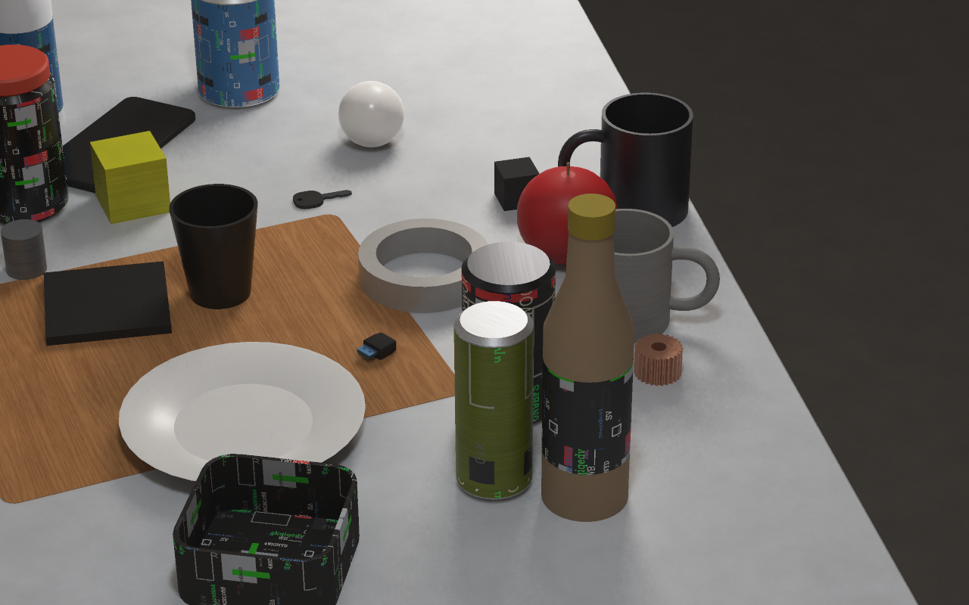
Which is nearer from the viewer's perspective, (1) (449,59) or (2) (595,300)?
(2) (595,300)

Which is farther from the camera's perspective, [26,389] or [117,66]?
[117,66]

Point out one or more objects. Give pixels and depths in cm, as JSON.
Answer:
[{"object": "ball", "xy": [371, 114], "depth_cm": 194.4}]

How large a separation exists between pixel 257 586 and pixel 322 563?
4.6 cm

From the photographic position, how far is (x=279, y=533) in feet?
4.993

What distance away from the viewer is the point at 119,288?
177.3cm

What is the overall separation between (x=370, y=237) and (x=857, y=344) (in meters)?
1.244

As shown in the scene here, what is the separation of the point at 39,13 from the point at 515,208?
1.463ft

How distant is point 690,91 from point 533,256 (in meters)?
1.951

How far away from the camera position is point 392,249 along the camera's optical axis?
5.963 ft

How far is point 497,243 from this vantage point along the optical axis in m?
1.608

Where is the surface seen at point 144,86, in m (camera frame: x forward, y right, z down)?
(2.082, -0.312, -0.199)

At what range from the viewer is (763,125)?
3408mm

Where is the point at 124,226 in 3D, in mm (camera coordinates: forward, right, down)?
(1870, -297, -63)

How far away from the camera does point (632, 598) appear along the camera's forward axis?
57.81 inches

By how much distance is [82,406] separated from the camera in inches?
65.04

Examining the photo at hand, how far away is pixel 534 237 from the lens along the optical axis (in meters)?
1.785
